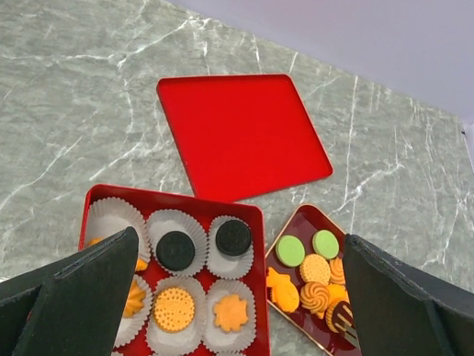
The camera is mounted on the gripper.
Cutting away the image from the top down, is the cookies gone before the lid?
No

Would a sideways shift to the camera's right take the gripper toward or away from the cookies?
Away from

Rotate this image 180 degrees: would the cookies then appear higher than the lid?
Yes

